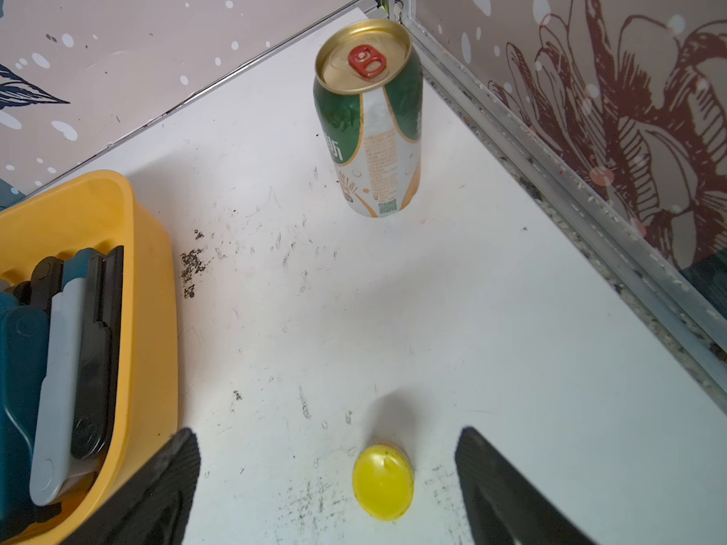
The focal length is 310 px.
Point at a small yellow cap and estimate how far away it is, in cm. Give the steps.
Position in the image: (383, 481)
Opposite edges: (352, 483), (414, 483)
Size in pixels = 414 - 352 = 62 px
True size ~ 3.3 cm
Depth = focal length * true size / size in pixels = 310 * 3.3 / 62 = 16.5 cm
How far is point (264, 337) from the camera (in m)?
0.249
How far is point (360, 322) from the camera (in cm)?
23.4
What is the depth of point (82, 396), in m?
0.204
